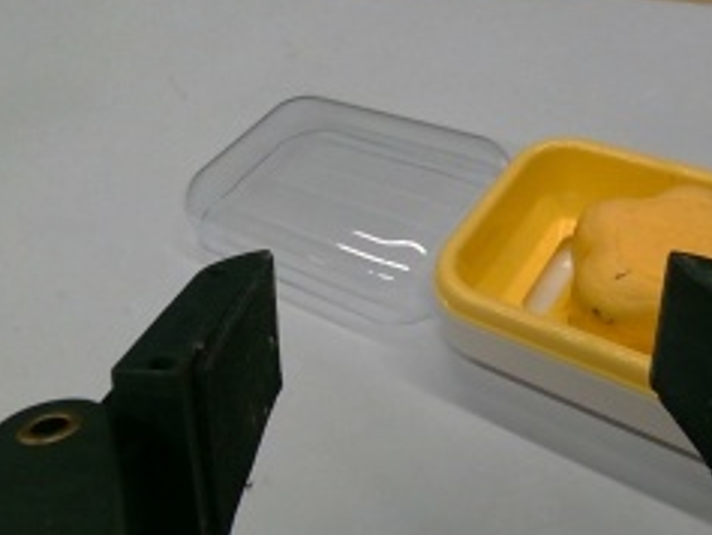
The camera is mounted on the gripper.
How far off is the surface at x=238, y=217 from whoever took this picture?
30.9cm.

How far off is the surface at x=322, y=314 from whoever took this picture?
25.8cm.

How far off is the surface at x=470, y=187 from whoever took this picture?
29.1cm.

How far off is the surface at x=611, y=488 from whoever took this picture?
18.7cm.

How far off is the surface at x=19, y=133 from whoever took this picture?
40.2cm.

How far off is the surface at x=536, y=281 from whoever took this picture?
23.6cm.

